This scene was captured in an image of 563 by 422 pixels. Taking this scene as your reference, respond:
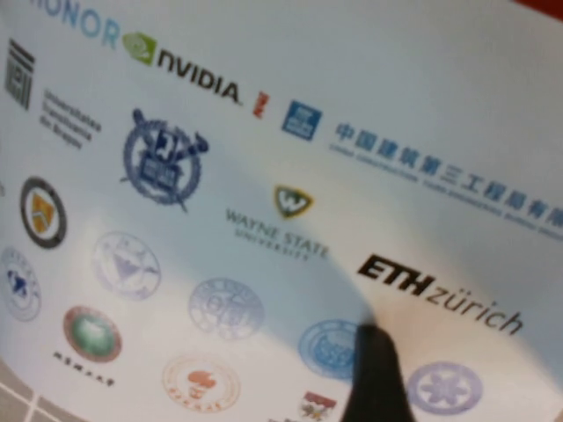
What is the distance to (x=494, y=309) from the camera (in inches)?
4.36

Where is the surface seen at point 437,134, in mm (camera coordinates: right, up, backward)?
(29, 16, -100)

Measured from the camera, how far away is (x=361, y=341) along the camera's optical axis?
0.11m

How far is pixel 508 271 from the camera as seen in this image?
0.11 m

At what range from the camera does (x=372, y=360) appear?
9.9cm

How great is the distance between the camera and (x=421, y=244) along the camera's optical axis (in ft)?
0.36

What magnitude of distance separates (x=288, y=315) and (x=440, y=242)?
0.123ft

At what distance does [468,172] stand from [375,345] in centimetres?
3.8

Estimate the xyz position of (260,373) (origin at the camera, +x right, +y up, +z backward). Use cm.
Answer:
(-0.5, -3.7, -13.1)

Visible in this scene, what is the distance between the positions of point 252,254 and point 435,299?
0.131 feet

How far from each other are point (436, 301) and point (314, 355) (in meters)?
0.03

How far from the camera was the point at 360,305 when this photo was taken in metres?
0.12

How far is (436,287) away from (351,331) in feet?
0.07

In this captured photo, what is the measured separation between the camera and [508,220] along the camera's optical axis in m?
0.10

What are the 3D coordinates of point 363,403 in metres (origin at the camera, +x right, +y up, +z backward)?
(0.014, -0.029, -0.086)

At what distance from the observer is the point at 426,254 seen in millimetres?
109

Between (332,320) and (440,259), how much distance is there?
0.091 feet

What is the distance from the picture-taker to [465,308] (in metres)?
0.11
